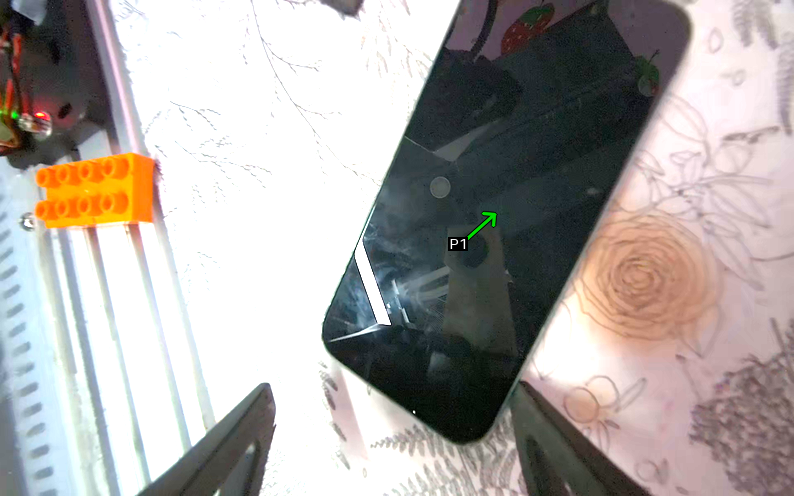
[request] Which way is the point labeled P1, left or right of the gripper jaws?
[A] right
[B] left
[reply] [A]
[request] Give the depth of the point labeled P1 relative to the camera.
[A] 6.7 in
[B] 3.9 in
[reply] [B]
